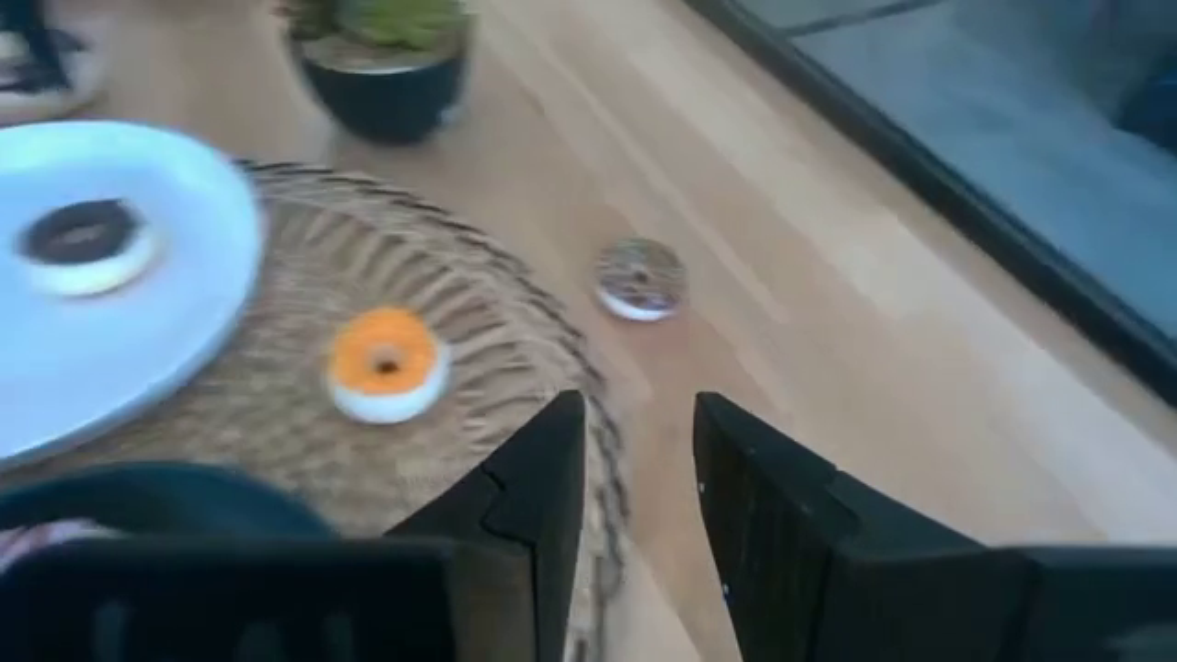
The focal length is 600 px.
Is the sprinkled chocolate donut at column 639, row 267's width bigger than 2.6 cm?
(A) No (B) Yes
B
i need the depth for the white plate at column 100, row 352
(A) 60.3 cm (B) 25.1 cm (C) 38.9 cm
B
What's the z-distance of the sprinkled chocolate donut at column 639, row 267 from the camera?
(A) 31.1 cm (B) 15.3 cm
A
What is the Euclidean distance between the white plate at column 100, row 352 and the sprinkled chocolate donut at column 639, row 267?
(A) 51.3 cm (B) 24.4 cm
B
